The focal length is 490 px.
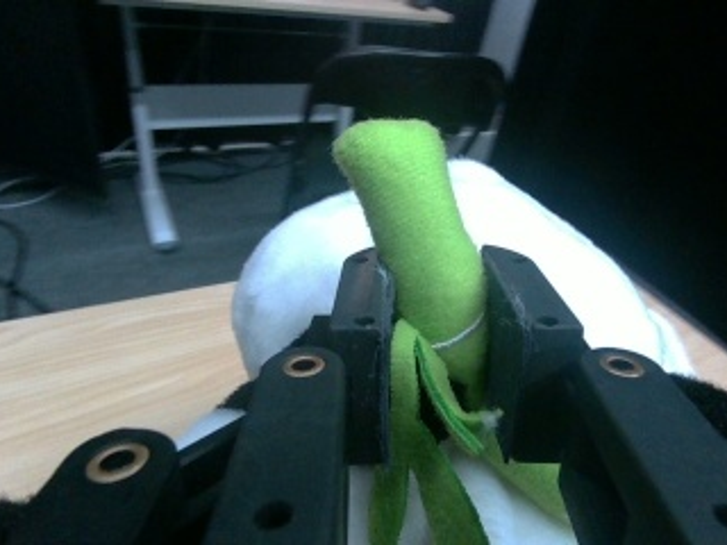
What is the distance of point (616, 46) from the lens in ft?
3.683

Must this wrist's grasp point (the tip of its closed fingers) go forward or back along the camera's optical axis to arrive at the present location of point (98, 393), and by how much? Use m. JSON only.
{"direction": "forward", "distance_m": 0.288}

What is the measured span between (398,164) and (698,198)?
1.159m

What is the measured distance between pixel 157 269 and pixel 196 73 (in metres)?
0.906

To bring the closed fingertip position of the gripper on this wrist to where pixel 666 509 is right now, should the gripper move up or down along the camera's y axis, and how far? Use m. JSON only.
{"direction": "down", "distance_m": 0.017}

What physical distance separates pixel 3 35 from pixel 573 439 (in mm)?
1817

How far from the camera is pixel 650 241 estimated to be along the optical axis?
1.107m

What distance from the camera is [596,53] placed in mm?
1176

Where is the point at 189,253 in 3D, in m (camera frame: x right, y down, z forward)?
(-0.543, -0.061, 1.568)

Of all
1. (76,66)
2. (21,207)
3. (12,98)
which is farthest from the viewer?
(21,207)

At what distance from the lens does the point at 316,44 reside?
218.7 cm

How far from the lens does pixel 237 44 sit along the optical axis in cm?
198.6

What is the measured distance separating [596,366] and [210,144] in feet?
7.426

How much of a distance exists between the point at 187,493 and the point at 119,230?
174.8 centimetres

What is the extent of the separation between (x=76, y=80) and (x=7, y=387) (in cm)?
128.7

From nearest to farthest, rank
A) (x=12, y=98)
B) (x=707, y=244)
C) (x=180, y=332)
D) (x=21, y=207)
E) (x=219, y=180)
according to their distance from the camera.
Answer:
1. (x=180, y=332)
2. (x=707, y=244)
3. (x=12, y=98)
4. (x=21, y=207)
5. (x=219, y=180)

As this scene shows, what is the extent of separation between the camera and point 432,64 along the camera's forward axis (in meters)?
0.970

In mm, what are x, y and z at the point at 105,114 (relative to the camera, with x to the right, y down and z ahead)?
(-941, -578, 1832)

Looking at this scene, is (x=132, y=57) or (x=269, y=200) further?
(x=269, y=200)

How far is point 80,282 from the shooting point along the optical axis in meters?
1.403

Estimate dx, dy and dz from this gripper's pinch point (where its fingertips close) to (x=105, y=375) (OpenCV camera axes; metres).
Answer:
(-0.228, 0.079, 0.302)

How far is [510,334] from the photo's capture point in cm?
8.0

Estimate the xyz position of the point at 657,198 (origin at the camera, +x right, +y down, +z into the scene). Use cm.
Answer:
(66.7, -16.8, 108.0)

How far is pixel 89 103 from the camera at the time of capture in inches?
56.58

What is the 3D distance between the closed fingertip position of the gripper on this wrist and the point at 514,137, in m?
1.488

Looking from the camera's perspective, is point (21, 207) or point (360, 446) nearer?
point (360, 446)

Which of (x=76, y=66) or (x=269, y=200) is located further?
(x=269, y=200)
